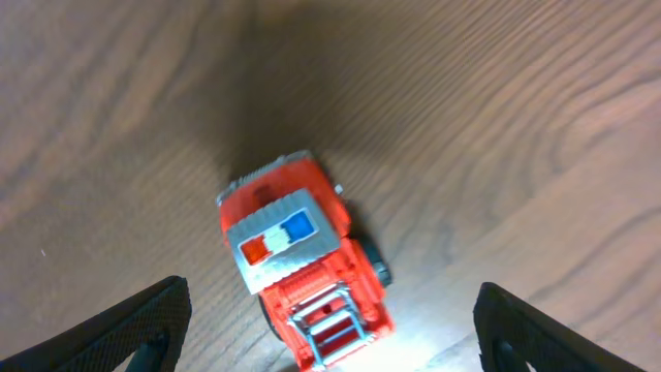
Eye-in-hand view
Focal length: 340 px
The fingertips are 10.4 cm off the table.
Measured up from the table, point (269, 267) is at 6.9 cm.
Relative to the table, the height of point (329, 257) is 6.2 cm.
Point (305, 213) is 6.8 cm above the table.
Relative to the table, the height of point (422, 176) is 0.0 cm.
